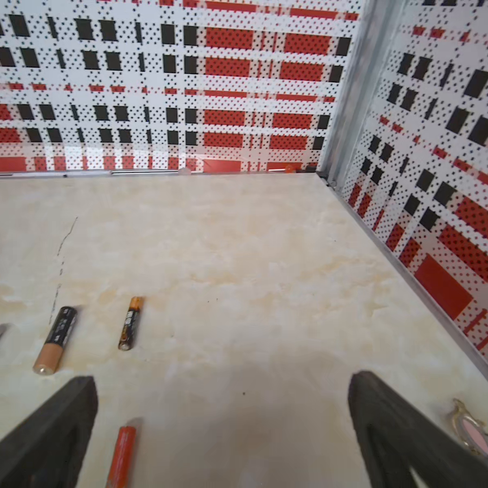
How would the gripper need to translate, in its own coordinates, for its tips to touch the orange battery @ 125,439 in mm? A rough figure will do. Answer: left 57, then down 87, then forward 35
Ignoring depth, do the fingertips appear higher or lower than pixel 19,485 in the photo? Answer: higher
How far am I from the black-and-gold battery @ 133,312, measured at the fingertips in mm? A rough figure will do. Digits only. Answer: 158
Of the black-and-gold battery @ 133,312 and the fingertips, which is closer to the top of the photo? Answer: the black-and-gold battery @ 133,312
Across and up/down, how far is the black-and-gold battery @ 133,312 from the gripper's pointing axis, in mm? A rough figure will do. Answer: left 75, then down 69
